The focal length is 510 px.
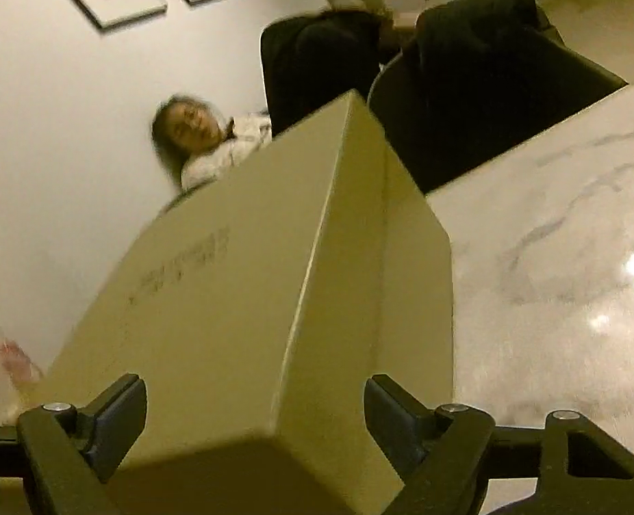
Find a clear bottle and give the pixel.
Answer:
(3, 358)

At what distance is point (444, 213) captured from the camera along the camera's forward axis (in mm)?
470

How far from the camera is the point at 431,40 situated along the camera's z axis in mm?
765

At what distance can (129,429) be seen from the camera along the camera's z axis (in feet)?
0.353

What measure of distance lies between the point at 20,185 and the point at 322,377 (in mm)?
1160

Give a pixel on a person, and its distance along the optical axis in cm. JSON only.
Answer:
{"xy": [203, 138], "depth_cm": 150.8}

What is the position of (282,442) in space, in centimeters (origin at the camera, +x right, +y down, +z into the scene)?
(-0.9, 5.4, 14.4)

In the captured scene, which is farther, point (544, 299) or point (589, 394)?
point (544, 299)

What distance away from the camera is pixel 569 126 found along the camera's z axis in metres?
0.439

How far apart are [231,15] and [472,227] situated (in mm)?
2350

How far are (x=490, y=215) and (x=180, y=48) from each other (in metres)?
1.791

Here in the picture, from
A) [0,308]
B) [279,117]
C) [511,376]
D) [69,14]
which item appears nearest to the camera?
[511,376]

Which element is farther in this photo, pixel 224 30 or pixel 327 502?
pixel 224 30

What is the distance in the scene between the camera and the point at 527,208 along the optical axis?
386mm

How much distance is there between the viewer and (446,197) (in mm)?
494

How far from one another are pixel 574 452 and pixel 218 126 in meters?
1.555

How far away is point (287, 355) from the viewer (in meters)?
0.158

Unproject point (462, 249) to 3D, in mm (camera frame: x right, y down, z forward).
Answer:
(117, -7, 401)

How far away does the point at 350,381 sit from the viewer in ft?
0.585
